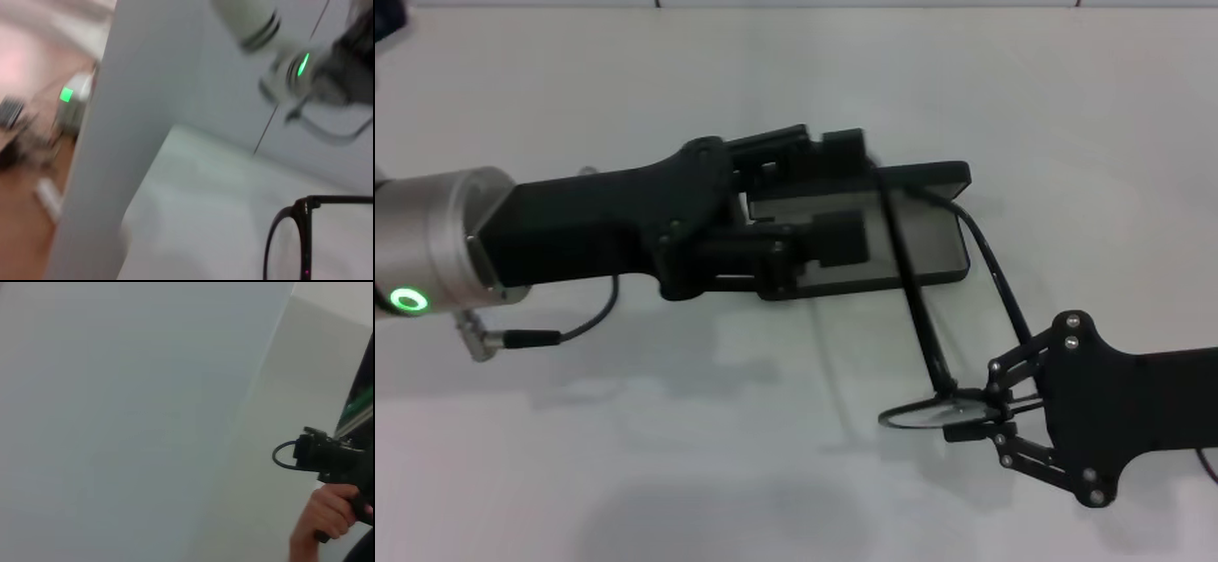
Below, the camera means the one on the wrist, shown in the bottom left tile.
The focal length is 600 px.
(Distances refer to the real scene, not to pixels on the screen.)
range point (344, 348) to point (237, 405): 73.3 cm.
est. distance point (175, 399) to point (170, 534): 17.8 cm.
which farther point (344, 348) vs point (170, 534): Point (344, 348).
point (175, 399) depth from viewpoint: 79.4 cm.
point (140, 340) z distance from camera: 79.9 cm.
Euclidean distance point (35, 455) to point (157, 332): 22.6 cm.
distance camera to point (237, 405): 80.1 cm.
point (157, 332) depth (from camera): 80.3 cm.
